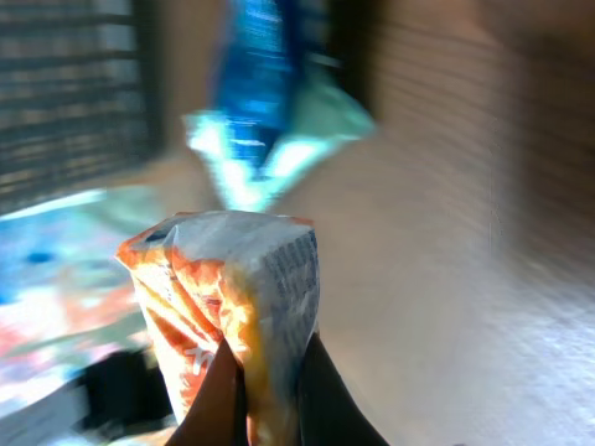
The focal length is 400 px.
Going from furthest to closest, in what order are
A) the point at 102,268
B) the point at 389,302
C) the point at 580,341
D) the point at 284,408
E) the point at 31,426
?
the point at 102,268
the point at 31,426
the point at 389,302
the point at 580,341
the point at 284,408

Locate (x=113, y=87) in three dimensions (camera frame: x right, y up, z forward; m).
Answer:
(-0.206, 0.152, 0.431)

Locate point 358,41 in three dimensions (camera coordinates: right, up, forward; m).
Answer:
(0.025, 0.074, 0.166)

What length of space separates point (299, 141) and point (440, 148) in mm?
57

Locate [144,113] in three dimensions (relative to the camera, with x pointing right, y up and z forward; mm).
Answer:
(-186, 133, 473)

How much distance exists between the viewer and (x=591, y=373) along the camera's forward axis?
117mm

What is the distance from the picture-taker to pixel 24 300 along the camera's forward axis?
3.237 feet

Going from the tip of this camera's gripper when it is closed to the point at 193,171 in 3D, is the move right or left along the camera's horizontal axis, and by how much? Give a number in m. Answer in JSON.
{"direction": "left", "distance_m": 0.111}

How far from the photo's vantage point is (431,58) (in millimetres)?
137

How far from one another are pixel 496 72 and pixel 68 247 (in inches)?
43.46

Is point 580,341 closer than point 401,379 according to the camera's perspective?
Yes

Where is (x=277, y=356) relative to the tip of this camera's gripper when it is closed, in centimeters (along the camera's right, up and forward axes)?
(0.5, 0.8, -1.3)

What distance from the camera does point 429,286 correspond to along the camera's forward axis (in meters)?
0.17

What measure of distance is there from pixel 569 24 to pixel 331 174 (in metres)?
0.12

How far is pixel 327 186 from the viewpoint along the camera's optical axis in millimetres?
214

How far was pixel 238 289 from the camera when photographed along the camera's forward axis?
0.260ft

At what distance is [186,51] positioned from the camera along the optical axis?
0.38 meters

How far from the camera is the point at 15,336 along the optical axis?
39.46 inches

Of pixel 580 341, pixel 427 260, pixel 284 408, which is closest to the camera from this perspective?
pixel 284 408

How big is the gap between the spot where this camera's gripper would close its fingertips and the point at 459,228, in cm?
8.8

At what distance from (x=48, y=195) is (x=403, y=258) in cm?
44.5

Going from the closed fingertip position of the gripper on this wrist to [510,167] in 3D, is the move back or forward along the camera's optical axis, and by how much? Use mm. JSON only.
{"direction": "forward", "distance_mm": 28}

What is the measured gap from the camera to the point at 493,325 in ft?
0.47

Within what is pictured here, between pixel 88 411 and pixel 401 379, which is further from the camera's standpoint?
pixel 88 411

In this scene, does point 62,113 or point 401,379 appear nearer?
point 401,379
